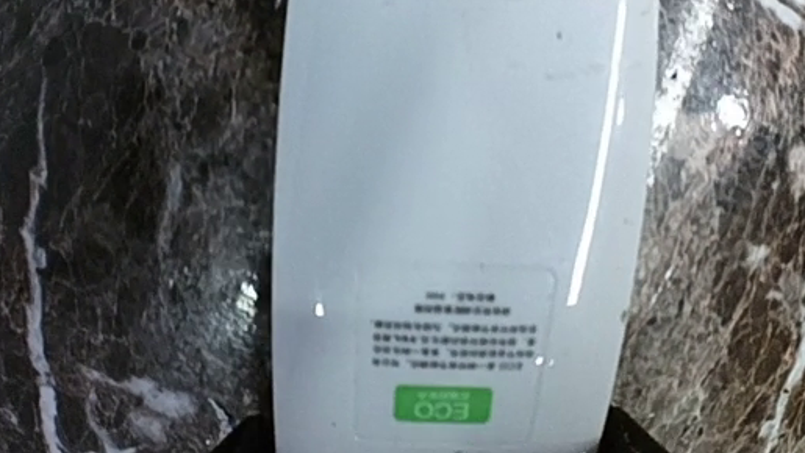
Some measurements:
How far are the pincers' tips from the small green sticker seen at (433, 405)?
0.024 meters in a straight line.

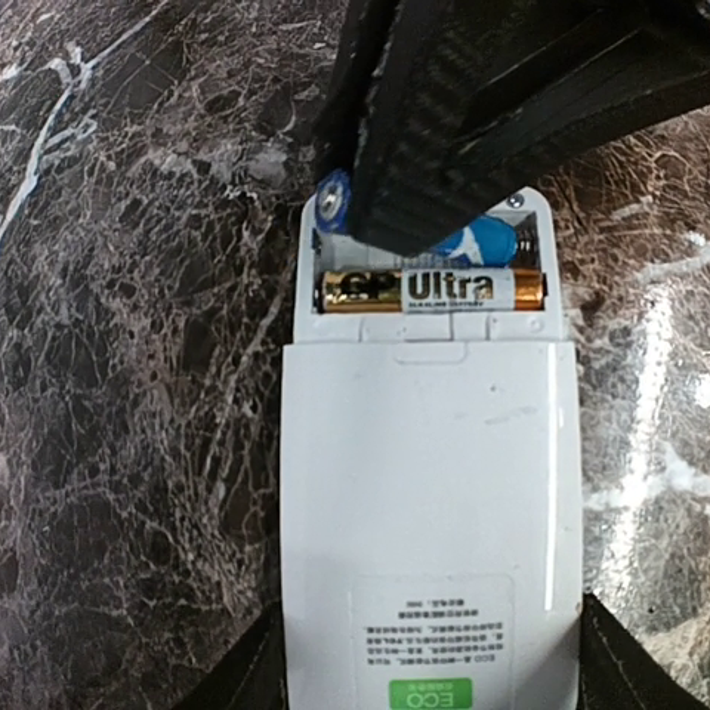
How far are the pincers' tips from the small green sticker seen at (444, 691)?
0.016 meters in a straight line.

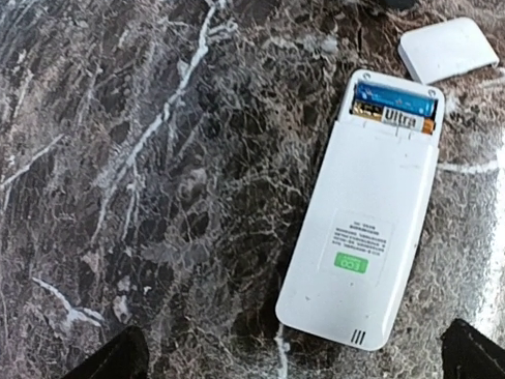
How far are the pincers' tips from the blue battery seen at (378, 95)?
0.132 meters in a straight line.

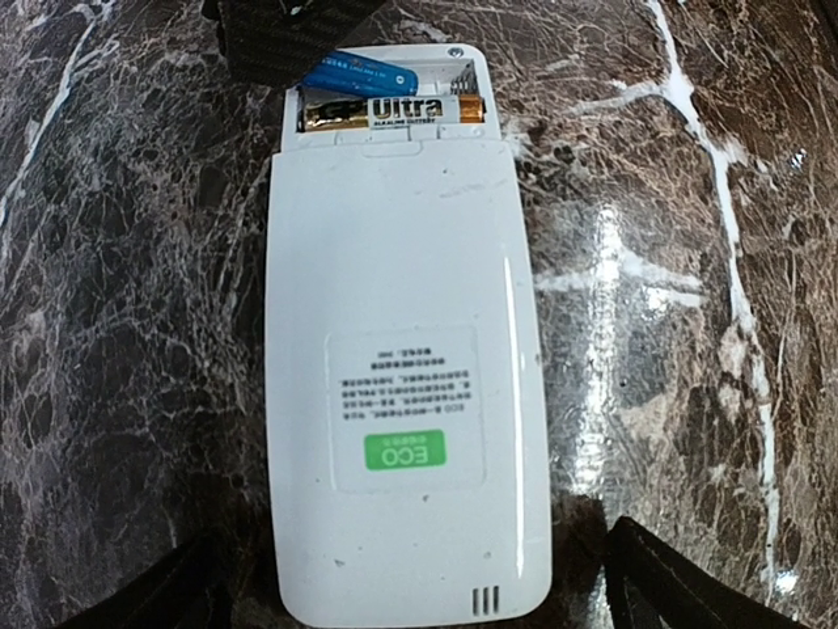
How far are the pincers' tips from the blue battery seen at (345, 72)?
0.113 meters in a straight line.

